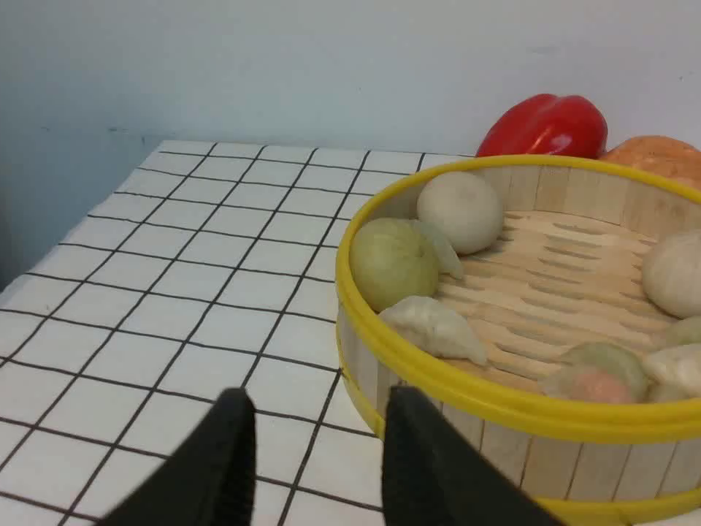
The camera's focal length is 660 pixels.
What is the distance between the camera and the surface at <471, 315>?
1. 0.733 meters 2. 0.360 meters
2. 0.360 meters

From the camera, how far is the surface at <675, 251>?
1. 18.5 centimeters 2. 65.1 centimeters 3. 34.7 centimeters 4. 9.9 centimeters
3. 34.7 centimeters

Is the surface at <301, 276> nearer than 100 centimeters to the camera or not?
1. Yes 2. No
1. Yes

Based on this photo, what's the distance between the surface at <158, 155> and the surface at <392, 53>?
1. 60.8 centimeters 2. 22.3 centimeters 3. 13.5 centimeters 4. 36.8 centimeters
2. 22.3 centimeters

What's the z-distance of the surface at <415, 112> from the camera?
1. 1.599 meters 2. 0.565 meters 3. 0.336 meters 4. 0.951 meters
2. 0.565 meters

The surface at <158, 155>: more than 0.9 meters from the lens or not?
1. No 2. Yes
1. No

